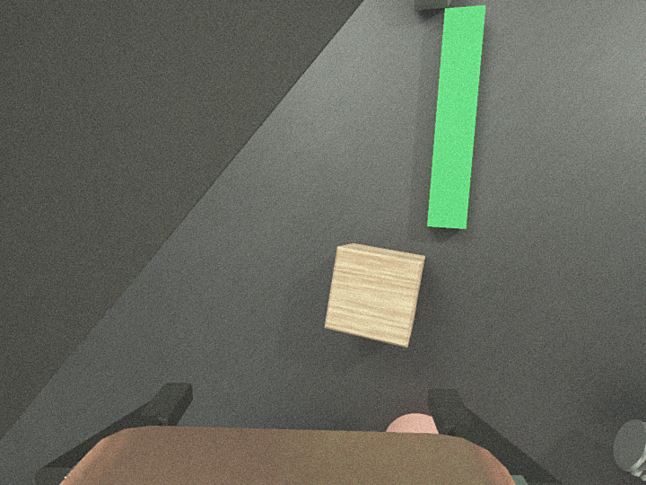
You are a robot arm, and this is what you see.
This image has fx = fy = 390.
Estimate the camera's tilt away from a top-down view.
16 degrees
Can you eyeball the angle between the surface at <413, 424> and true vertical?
1 degree
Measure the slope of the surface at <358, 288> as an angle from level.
0 degrees
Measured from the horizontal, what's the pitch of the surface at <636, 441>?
90 degrees
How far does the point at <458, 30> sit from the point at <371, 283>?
117 millimeters
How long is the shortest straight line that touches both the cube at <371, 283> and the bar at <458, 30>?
14 millimeters
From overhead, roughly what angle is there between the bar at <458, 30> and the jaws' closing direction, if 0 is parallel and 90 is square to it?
87 degrees
